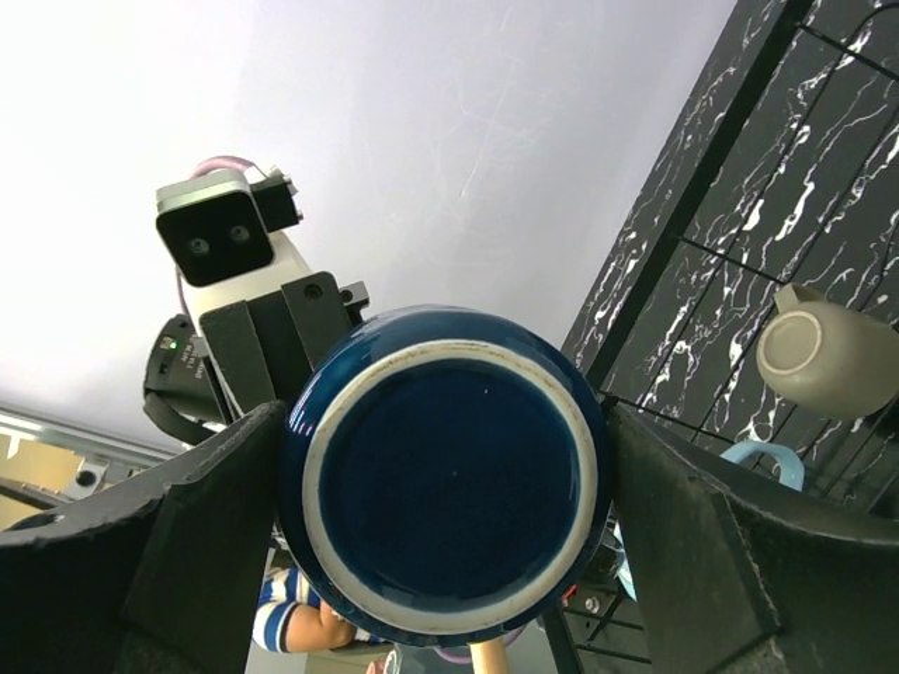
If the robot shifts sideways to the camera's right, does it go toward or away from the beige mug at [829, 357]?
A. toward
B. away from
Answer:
A
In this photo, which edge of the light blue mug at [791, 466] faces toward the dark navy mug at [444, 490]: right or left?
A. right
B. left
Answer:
B
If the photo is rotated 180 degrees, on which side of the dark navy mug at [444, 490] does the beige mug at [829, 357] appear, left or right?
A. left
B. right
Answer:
A
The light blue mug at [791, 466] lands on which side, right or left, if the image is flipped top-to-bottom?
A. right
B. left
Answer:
A
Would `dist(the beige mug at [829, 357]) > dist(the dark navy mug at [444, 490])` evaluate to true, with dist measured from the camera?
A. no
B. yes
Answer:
B
